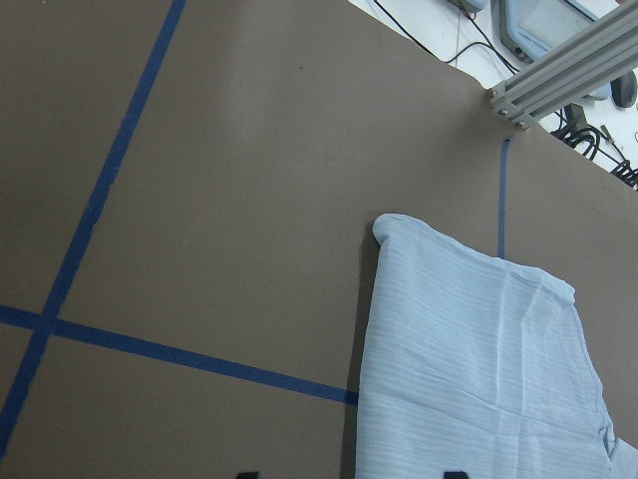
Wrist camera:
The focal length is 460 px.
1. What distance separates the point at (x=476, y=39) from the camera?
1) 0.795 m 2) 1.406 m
1
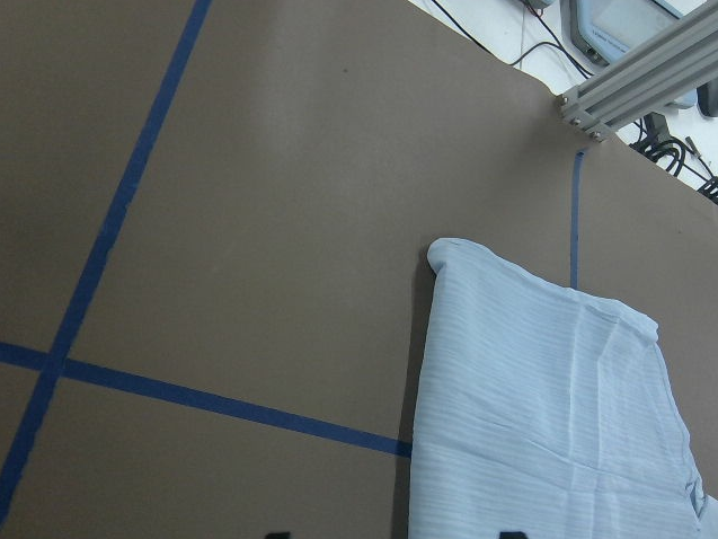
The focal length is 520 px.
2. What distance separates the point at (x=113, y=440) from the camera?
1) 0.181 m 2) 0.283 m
2
